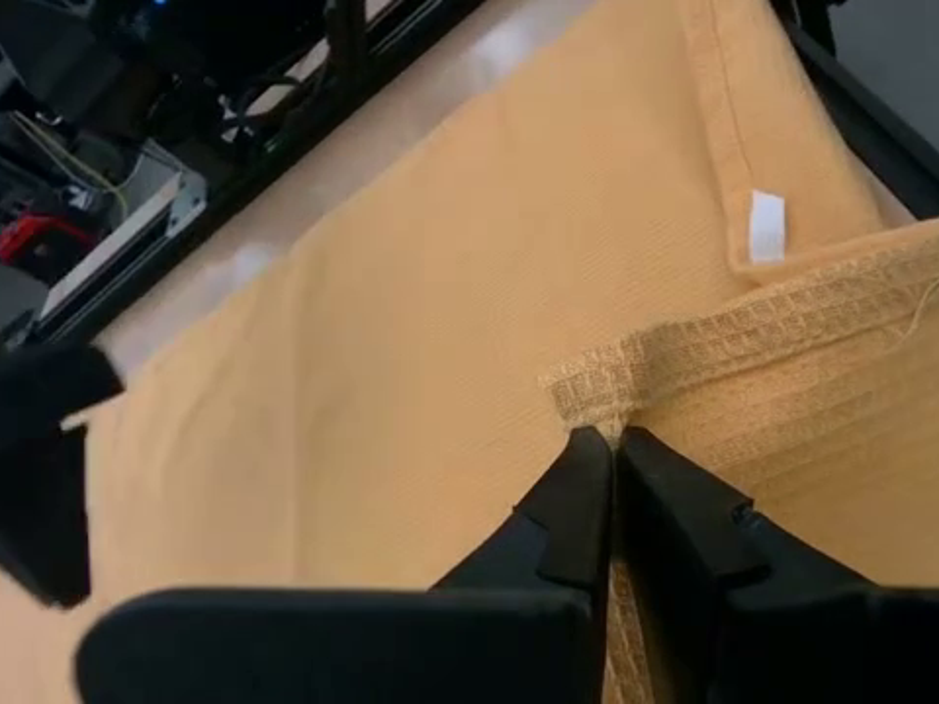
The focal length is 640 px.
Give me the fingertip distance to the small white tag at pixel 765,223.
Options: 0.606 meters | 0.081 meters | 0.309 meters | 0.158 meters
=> 0.158 meters
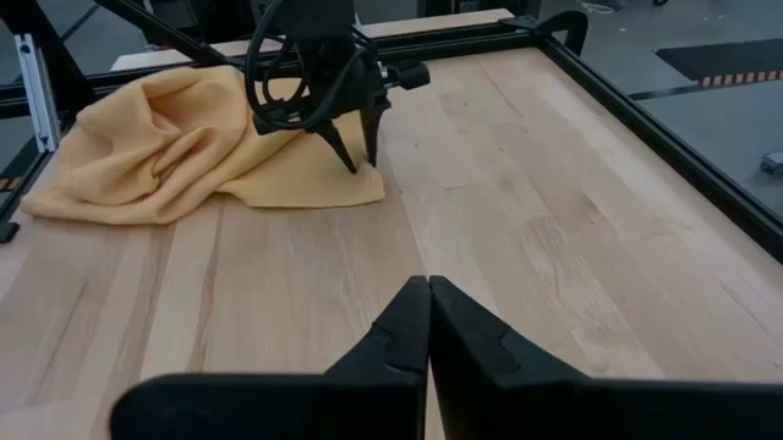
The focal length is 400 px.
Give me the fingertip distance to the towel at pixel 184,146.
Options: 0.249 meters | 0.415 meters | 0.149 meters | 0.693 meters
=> 0.415 meters
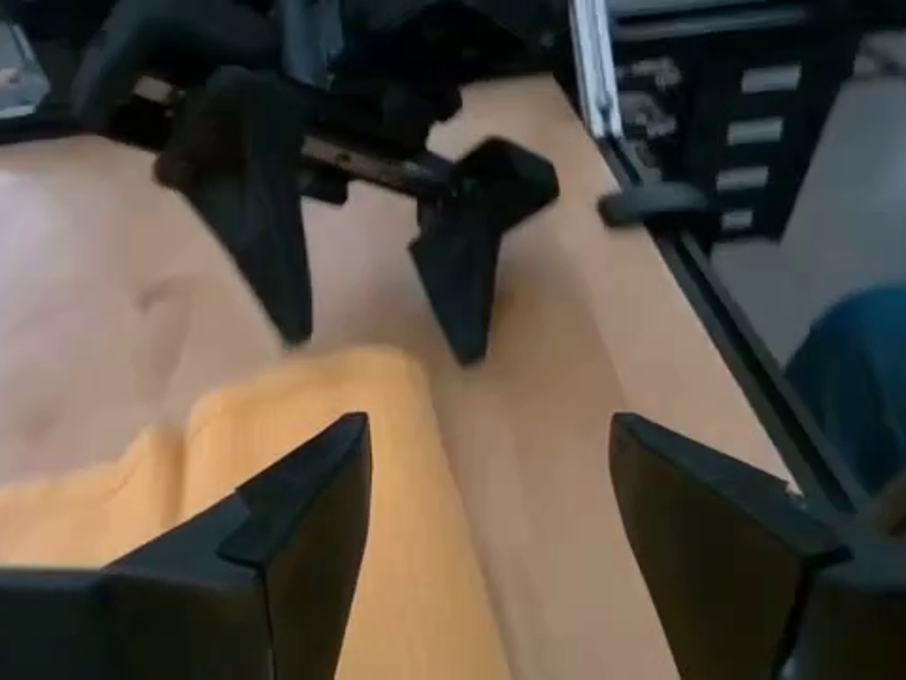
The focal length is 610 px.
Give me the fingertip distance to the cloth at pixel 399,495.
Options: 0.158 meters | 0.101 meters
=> 0.101 meters
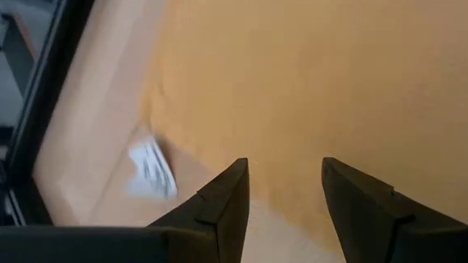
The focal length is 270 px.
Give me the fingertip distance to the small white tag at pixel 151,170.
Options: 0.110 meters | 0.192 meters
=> 0.110 meters
